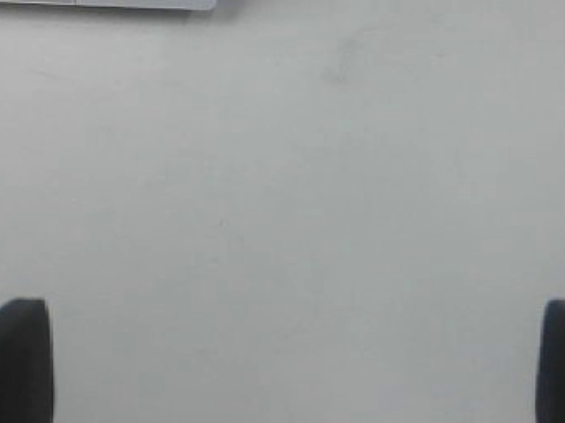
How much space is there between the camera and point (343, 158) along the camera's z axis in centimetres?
46.3

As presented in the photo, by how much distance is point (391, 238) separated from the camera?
1.404 feet

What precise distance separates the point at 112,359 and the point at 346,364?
0.109m

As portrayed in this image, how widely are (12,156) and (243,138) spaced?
13.2 centimetres

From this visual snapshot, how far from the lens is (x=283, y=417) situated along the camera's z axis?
374 mm

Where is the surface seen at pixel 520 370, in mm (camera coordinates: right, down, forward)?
(107, 71, 380)

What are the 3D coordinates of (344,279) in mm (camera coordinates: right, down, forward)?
(31, 34, 415)

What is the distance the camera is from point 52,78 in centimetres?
51.6

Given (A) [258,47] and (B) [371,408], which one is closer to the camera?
(B) [371,408]

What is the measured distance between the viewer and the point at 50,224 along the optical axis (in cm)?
44.7

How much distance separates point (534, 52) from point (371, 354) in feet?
0.770

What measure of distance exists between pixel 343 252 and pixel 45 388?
312mm

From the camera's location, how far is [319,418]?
0.372 m

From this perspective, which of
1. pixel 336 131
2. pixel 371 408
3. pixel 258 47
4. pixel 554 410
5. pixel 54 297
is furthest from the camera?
pixel 258 47

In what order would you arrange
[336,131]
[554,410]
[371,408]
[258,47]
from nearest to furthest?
[554,410] < [371,408] < [336,131] < [258,47]

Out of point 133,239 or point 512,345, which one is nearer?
point 512,345

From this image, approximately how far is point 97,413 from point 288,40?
262 mm

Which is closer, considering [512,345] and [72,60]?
[512,345]

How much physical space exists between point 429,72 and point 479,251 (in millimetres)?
134

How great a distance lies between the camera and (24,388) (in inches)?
4.21

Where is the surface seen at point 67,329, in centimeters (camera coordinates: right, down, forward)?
(-10.3, 5.6, 40.7)

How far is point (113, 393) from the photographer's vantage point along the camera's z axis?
1.265 ft

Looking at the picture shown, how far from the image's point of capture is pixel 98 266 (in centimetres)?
42.8
